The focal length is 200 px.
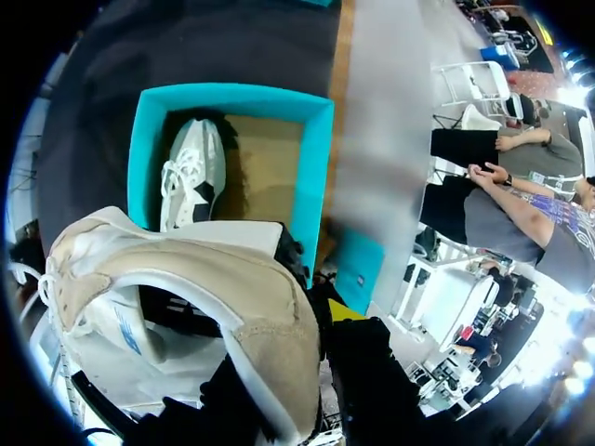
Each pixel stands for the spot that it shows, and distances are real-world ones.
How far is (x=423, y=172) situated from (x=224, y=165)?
0.607m

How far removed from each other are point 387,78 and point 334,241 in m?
0.871

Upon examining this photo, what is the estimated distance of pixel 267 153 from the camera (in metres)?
0.367

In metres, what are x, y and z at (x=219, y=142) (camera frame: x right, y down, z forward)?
(-0.162, -0.153, 0.297)

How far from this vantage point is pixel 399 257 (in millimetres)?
729

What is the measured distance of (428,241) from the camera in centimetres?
131.6

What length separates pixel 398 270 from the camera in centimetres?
73.0

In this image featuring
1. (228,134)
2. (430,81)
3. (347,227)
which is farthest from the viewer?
(347,227)

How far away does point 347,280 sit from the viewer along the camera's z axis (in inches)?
43.65

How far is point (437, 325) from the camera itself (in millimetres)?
760

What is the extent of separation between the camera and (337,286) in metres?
1.223

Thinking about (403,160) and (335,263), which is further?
(335,263)

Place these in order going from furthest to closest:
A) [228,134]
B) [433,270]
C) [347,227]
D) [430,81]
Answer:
[347,227]
[433,270]
[430,81]
[228,134]

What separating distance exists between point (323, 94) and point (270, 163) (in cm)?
20.9

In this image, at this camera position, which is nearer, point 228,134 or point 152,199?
point 152,199

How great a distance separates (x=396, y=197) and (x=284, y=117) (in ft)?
1.840

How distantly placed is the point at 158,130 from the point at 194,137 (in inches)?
3.39

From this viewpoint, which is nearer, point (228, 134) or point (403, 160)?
point (228, 134)

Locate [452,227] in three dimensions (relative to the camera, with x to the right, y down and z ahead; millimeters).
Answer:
(617, -6, 696)

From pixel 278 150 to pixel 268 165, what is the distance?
0.039m

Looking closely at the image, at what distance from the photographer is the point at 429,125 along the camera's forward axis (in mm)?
514

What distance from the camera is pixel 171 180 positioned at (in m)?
0.243

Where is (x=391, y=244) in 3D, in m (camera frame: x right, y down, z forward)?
(0.337, 0.068, 0.768)
